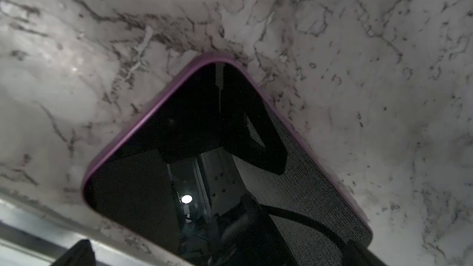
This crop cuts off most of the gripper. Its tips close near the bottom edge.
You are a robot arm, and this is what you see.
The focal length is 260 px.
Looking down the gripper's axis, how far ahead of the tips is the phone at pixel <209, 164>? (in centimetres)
1.7 centimetres
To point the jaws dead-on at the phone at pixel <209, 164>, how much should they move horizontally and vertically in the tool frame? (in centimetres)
left by 0.3 centimetres, up by 2.6 centimetres
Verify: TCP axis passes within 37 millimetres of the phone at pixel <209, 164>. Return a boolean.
true
